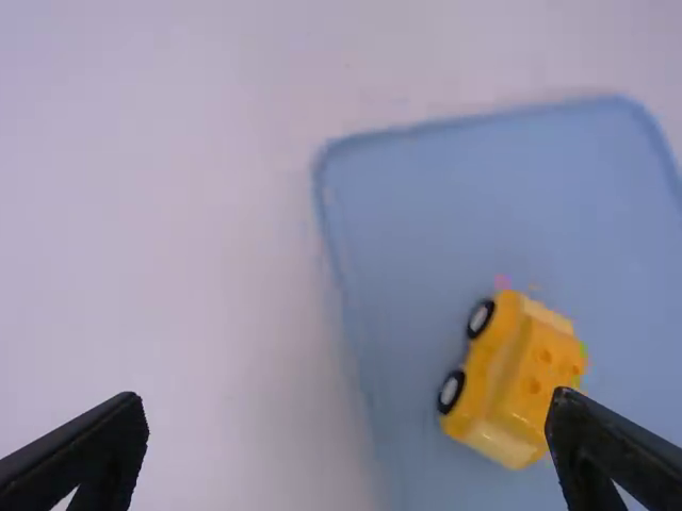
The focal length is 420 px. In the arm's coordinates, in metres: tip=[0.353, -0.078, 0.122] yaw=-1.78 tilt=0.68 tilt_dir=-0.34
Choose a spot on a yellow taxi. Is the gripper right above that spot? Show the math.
Yellow taxi: pixel (514, 399)
Spot straight below the gripper: (318, 377)
Error right in the image ≈ 0.093 m
Error up in the image ≈ -0.009 m
Image right, in the arm's axes = (cos(yaw), sin(yaw)) = (cos(-1.78), sin(-1.78)) = (-0.208, -0.978)
Image up, in the arm's axes = (-sin(yaw), cos(yaw)) = (0.978, -0.208)
Move = error right × image right + error up × image up = 0.093 × (-0.208, -0.978) + (-0.009) × (0.978, -0.208) = (-0.028, -0.089) m
Target = tip + move = (0.353, -0.078) + (-0.028, -0.089) = (0.325, -0.167) m
Distance to move = √((-0.028)² + (-0.089)²) = 0.093 m
Lined up (within 0.02 m)? 0.093 ≥ 0.02, so no
